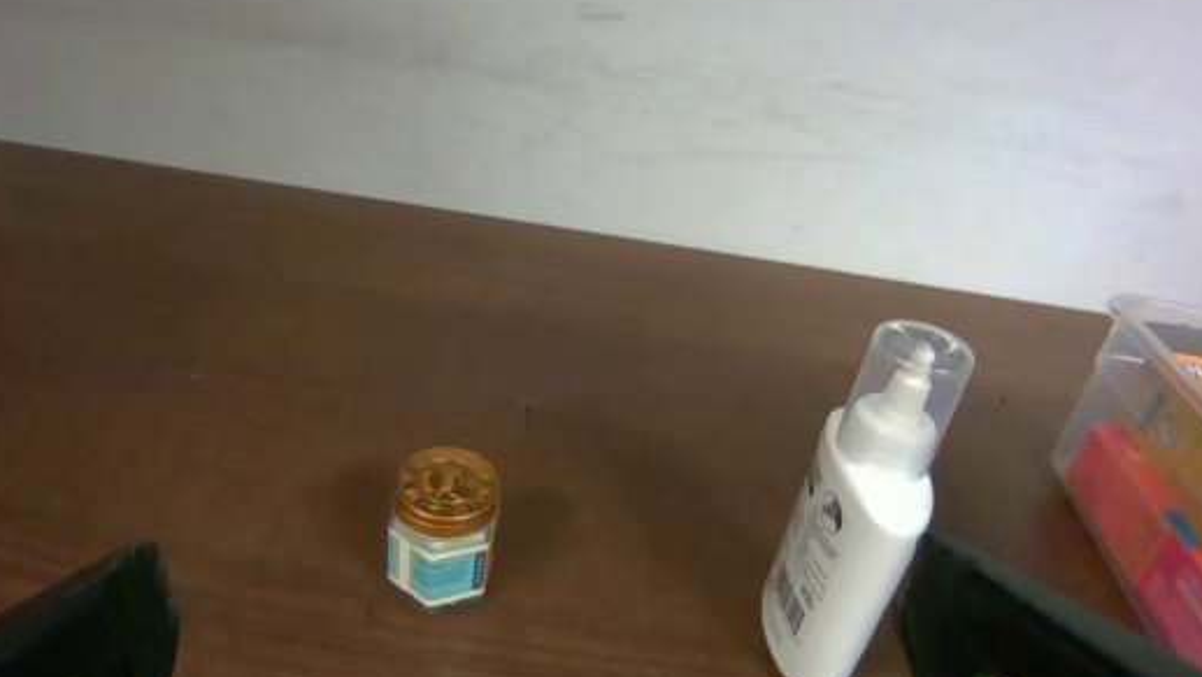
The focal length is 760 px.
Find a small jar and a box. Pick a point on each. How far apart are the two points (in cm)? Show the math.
Small jar: at (447, 494), depth: about 27.6 cm
Box: at (1172, 452), depth: about 33.3 cm
Difference across the image: about 31.5 cm
Depth difference = 33.3 - 27.6 = 5.7 cm
Total distance = sqrt(difference across the image^2 + depth difference^2) = sqrt(31.5^2 + 5.7^2) = 32.0 cm
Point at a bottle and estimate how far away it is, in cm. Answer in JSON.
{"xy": [861, 515], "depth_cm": 23.1}
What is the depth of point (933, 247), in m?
0.611
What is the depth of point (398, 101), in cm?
61.3
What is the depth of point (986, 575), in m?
0.079
